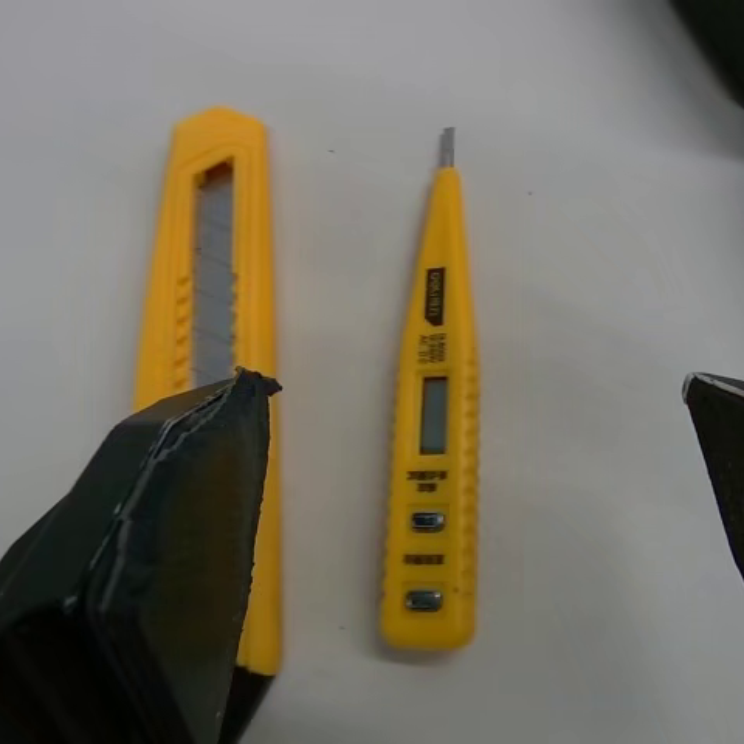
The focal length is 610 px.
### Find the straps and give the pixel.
Not in frame

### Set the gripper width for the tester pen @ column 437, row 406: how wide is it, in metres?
0.018 metres

